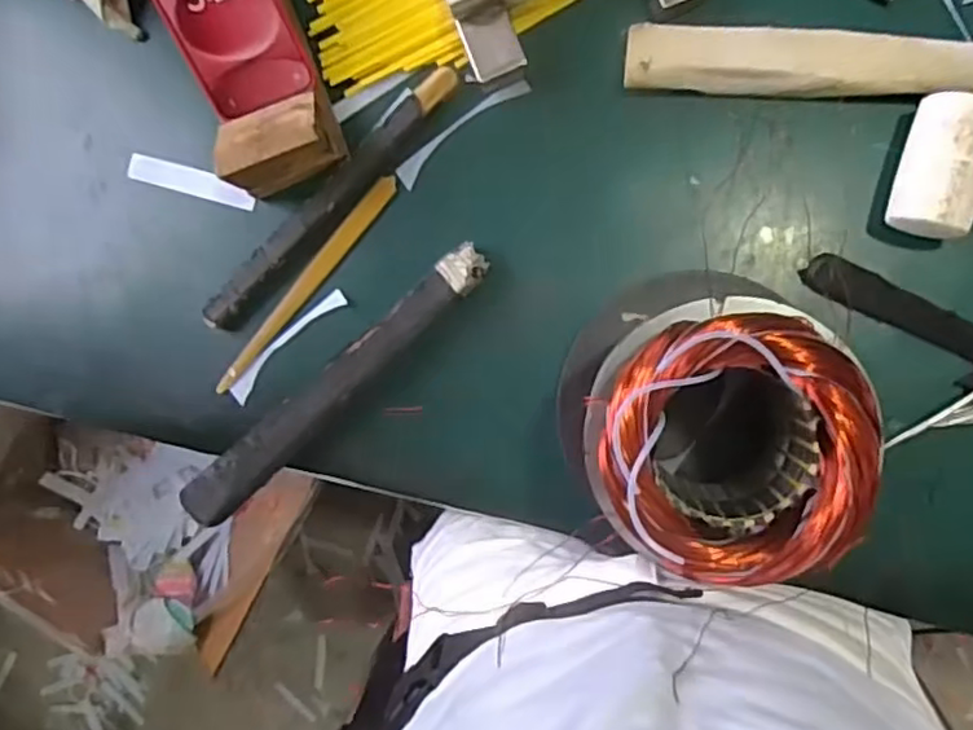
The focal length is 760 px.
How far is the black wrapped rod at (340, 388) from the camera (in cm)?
58.1
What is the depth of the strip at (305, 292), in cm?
60.0
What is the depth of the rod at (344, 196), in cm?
58.8
